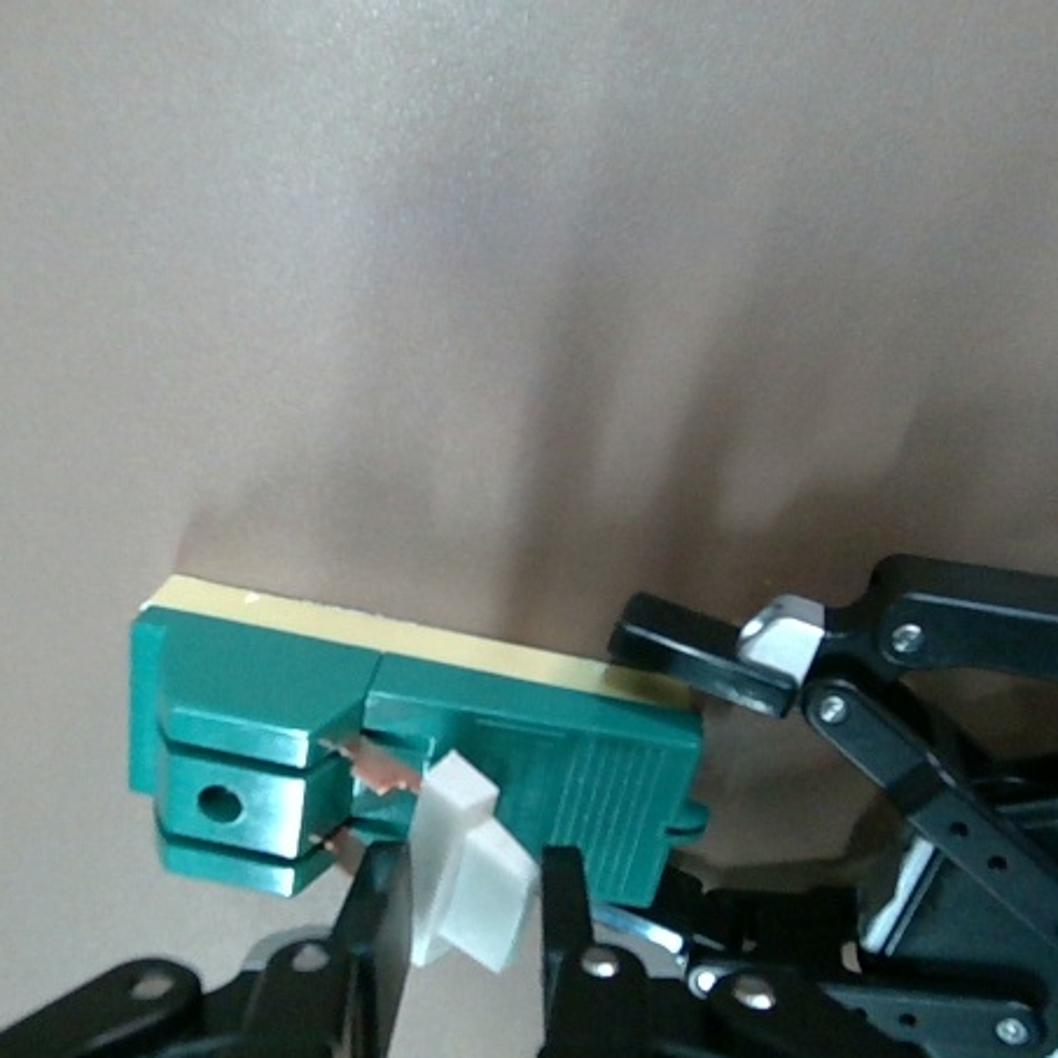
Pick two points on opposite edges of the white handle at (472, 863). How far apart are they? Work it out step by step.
Actual span ≈ 3.4 cm
Edge pixels: (472, 767), (472, 958)
Span in pixels = 958 - 767 = 191 px
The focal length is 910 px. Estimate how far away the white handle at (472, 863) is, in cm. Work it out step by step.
Distance = focal length × actual span / span in pixels = 910 × 3.4 / 191 = 16.2 cm
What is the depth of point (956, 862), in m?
0.17
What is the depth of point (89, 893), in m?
0.23
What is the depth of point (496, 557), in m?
0.20
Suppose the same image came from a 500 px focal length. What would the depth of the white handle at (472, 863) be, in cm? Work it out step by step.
Distance = focal length × actual span / span in pixels = 500 × 3.4 / 191 = 8.9 cm
